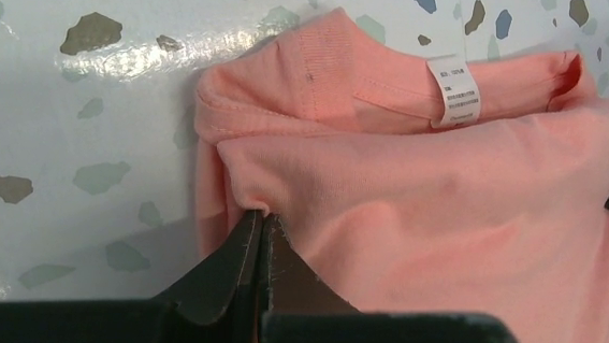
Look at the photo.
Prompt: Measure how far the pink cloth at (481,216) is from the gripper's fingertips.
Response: 0.095 m.

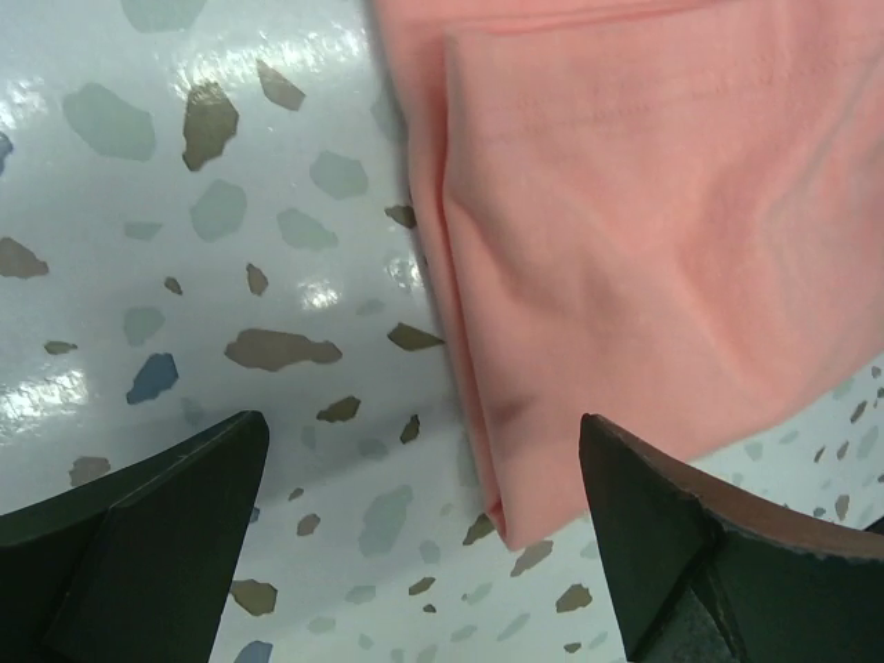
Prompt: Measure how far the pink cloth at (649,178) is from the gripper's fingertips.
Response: 0.101 m.

